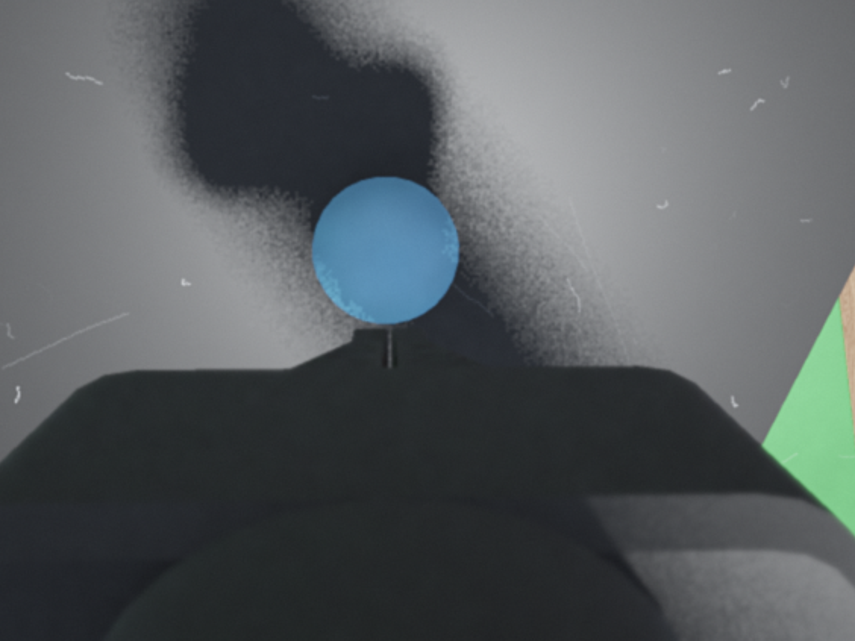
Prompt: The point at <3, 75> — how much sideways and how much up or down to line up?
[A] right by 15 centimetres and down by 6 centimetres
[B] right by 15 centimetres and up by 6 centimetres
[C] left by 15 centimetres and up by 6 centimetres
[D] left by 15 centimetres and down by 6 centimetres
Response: [C]

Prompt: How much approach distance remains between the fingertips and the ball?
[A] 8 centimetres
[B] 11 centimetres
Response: [A]

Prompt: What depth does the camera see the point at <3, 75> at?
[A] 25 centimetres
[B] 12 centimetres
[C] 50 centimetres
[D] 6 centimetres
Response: [A]

